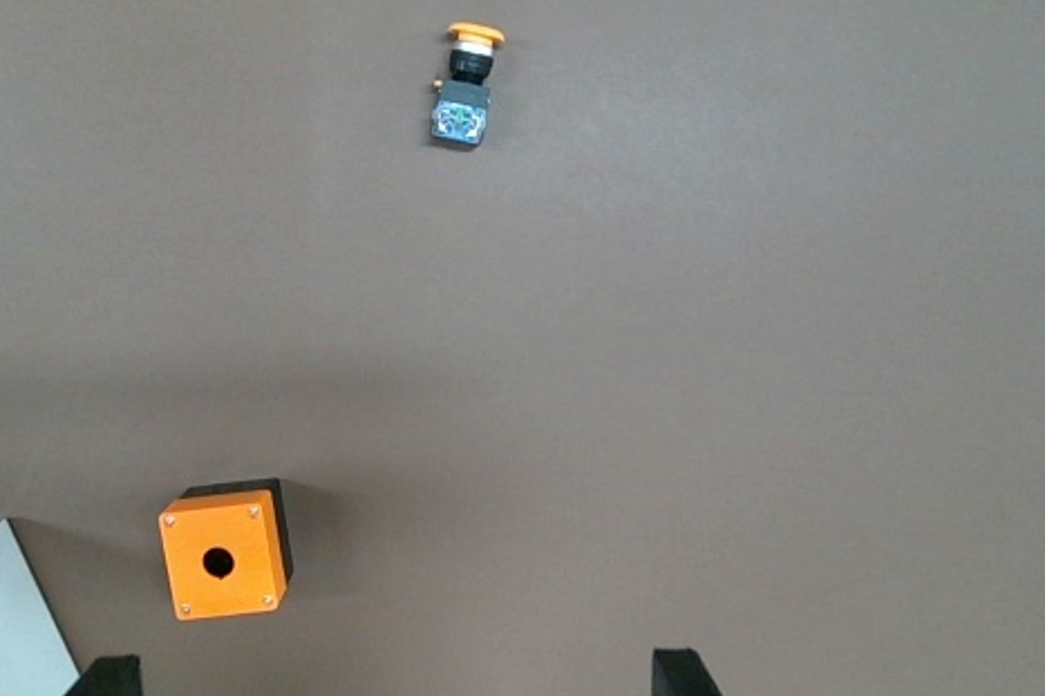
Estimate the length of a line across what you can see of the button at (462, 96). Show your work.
Actual span ≈ 7.9 cm
Opposite edges: (452, 143), (478, 25)
Apparent span = sqrt((478 - 452)^2 + (143 - 25)^2) = 121 px
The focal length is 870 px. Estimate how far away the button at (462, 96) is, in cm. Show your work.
Depth = focal length * actual span / apparent span = 870 * 7.9 / 121 = 56.8 cm
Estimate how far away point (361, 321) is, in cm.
62.7
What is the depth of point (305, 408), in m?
0.637
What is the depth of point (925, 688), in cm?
66.5
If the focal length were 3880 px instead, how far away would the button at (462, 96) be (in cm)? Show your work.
Depth = focal length * actual span / apparent span = 3880 * 7.9 / 121 = 253.3 cm
